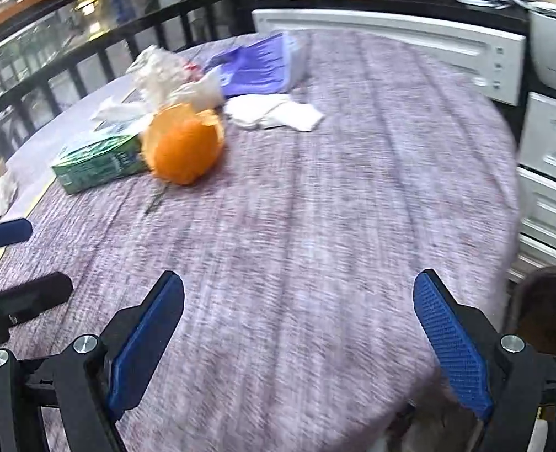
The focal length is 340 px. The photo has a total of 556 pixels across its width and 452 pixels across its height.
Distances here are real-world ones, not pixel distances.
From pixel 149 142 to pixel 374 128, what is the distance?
216 millimetres

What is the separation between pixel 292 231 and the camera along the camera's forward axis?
239mm

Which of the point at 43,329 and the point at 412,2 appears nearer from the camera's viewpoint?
the point at 43,329

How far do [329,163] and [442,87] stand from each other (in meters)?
0.19

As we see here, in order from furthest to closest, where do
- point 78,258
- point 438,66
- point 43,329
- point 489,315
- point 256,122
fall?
point 438,66 → point 256,122 → point 78,258 → point 43,329 → point 489,315

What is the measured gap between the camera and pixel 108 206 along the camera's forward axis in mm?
310

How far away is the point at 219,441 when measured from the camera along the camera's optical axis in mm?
147

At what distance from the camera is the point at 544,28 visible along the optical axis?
366 millimetres

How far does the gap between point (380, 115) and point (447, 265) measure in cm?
19.1

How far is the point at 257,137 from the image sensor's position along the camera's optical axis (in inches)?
13.38

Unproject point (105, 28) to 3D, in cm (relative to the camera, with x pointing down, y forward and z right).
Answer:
(-82.2, 114.7, -77.2)

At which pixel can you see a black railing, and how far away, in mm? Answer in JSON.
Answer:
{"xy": [100, 48], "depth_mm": 1159}

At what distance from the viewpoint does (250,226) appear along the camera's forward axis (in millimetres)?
251

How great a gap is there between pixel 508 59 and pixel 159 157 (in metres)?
0.62

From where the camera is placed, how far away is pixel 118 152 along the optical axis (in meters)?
0.31

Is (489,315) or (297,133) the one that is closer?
(489,315)

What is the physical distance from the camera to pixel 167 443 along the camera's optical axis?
5.87 inches

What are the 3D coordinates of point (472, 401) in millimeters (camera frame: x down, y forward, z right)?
(44, 65, 46)
